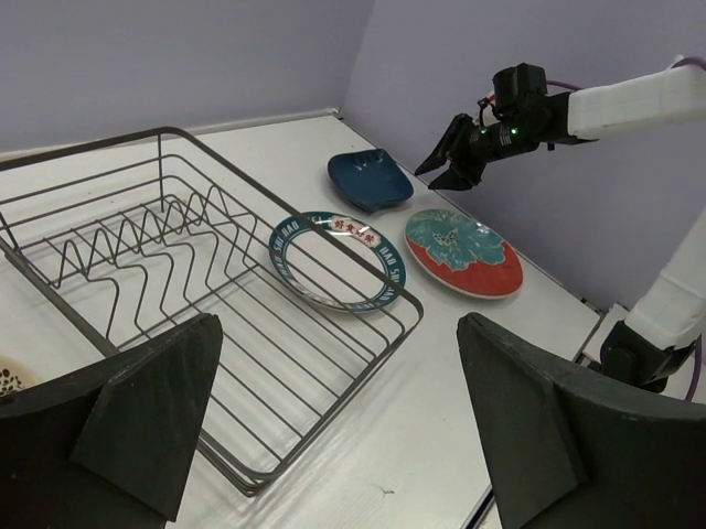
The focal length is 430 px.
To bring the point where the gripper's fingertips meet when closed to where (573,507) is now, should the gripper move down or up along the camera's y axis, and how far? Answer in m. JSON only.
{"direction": "down", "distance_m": 0.025}

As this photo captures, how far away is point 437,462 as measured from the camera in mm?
458

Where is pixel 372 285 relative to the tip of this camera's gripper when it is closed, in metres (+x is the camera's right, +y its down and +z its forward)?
(0.029, 0.006, 0.468)

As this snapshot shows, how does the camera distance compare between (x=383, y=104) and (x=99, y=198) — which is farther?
(x=383, y=104)

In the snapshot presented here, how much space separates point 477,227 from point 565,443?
74.3 cm

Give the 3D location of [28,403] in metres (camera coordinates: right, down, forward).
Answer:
(-0.056, 0.023, 0.073)

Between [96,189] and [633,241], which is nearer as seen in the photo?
[96,189]

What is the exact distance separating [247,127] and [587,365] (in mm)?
736

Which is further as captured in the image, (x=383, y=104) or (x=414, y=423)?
(x=383, y=104)

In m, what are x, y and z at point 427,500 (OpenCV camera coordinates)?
(0.071, 0.229, 0.425)

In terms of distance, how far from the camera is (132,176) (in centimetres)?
62.4

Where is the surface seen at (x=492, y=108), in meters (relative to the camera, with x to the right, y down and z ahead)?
(0.206, -0.245, 0.648)

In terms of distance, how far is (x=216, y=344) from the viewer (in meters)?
0.15

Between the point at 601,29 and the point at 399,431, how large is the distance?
673 mm

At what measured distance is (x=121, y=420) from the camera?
8.8 centimetres

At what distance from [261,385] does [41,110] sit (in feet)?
1.65

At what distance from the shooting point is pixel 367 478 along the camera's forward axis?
42.2 centimetres

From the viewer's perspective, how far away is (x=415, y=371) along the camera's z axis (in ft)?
1.76

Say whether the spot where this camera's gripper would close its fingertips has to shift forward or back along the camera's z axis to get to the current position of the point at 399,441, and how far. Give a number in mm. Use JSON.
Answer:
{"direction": "forward", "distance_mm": 313}

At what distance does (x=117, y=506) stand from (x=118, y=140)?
0.52m

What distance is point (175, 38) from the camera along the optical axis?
0.66 metres

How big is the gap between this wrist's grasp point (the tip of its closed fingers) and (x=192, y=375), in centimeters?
5.1

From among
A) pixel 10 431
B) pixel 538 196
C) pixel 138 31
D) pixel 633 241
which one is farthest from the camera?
pixel 538 196

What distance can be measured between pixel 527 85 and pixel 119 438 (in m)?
0.66

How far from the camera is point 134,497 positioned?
0.303 feet

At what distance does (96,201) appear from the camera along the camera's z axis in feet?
1.86

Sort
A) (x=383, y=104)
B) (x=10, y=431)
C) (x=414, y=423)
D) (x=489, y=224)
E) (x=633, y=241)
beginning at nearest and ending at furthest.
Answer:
(x=10, y=431)
(x=414, y=423)
(x=633, y=241)
(x=489, y=224)
(x=383, y=104)
